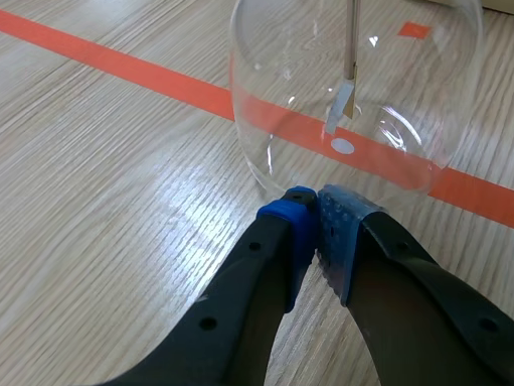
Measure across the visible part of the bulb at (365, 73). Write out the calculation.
Physical size ~ 14.3 cm
Edges: (230, 73), (478, 73)
Size in the image = 478 - 230 = 248 px
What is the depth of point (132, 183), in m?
0.190
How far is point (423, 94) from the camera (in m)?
0.215
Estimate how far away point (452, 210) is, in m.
0.171
